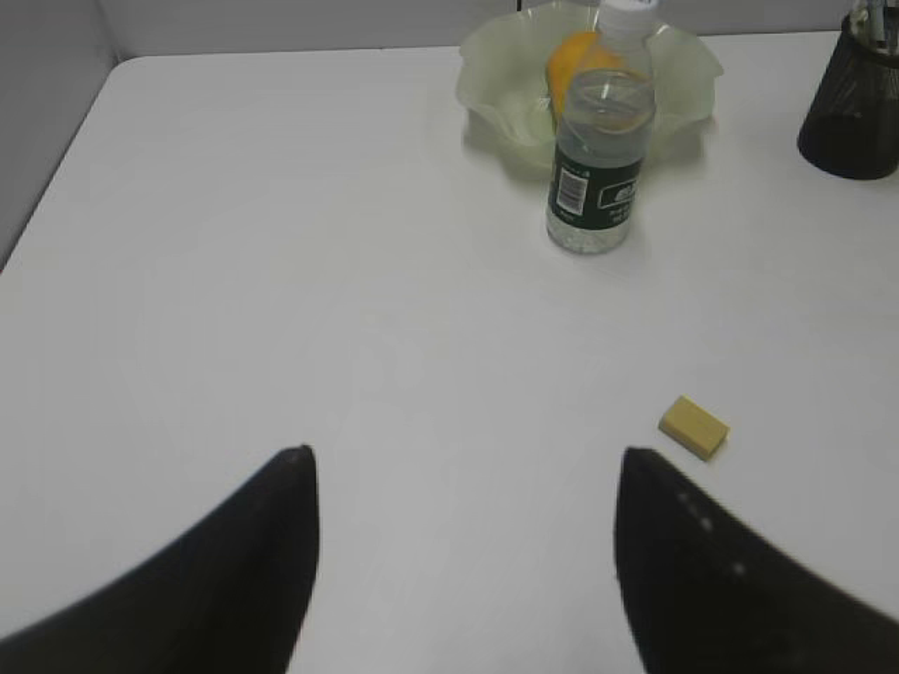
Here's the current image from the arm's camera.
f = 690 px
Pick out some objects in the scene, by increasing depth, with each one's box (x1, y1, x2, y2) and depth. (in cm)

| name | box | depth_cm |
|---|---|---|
| small yellow block | [659, 396, 729, 461] | 38.1 |
| clear plastic water bottle | [546, 0, 657, 253] | 41.5 |
| black mesh cup | [798, 8, 899, 180] | 52.0 |
| orange fruit | [546, 31, 624, 119] | 56.6 |
| pale green bowl | [457, 0, 723, 168] | 59.7 |

